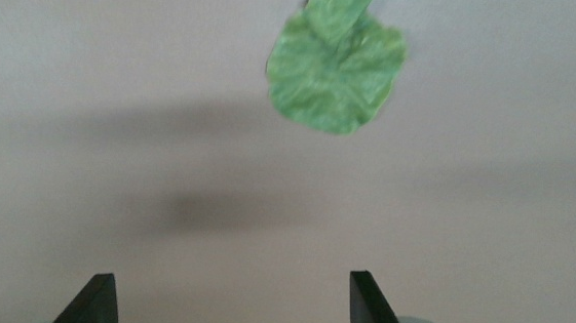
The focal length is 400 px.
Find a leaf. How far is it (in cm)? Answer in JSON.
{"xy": [334, 64], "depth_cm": 32.8}
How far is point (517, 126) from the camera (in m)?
0.333
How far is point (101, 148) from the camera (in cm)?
35.5
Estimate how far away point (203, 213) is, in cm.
36.2
